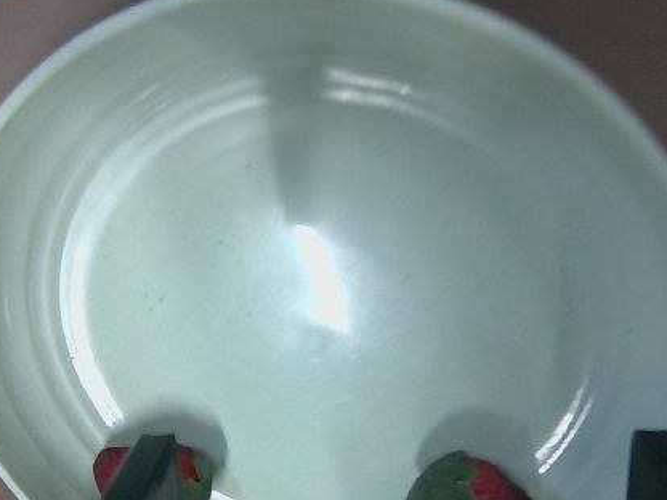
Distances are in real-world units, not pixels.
the spot at pixel (88, 343) / the spot at pixel (68, 2) distance: 9 centimeters
the spot at pixel (520, 143) / the spot at pixel (475, 499) distance: 10 centimeters
the spot at pixel (436, 124) / the spot at pixel (207, 422) distance: 11 centimeters
the spot at pixel (436, 124) camera range: 17 centimeters
the spot at pixel (88, 343) distance to camera: 21 centimeters
